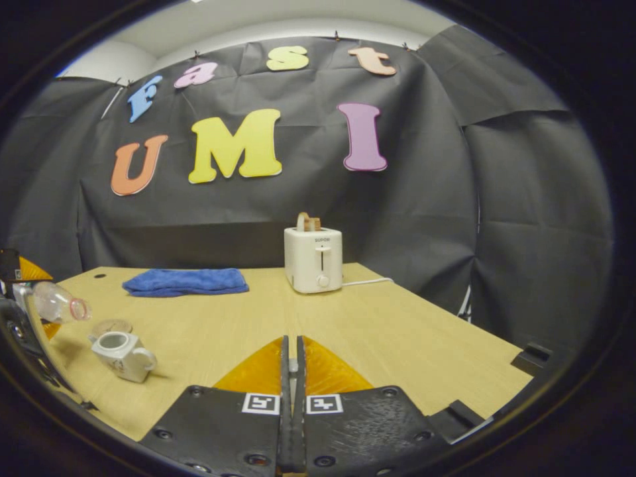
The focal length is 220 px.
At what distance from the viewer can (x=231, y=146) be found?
0.654 metres

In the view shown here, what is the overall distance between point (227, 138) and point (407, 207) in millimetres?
671

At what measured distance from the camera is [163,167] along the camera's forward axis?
0.641 m

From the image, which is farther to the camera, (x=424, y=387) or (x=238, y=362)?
(x=238, y=362)

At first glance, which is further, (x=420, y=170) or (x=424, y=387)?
(x=420, y=170)

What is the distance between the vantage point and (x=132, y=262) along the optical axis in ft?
2.122

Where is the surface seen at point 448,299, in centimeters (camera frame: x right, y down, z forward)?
(51.1, 24.6, 70.6)

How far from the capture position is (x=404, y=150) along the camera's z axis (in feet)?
2.181

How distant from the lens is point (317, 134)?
656 mm

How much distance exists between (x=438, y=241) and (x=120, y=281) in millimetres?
1073

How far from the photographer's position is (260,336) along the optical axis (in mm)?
288

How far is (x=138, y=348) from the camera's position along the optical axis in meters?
0.133

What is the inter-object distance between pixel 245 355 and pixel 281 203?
537mm

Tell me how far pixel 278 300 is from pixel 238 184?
454mm

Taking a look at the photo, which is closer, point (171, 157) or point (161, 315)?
point (161, 315)

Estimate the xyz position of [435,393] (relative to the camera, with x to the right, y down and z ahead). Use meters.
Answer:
(0.132, 0.173, 0.145)

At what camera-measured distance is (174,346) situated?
221mm

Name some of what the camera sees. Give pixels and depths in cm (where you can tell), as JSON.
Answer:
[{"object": "white toaster", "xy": [312, 260], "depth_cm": 47.4}, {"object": "white ceramic teapot", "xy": [120, 355], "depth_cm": 10.8}, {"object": "round cork coaster", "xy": [111, 326], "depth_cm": 21.1}, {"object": "folded blue towel", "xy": [184, 281], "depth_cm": 45.8}, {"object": "clear plastic water bottle", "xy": [58, 305]}, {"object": "light wooden table", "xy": [400, 344], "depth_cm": 26.1}]
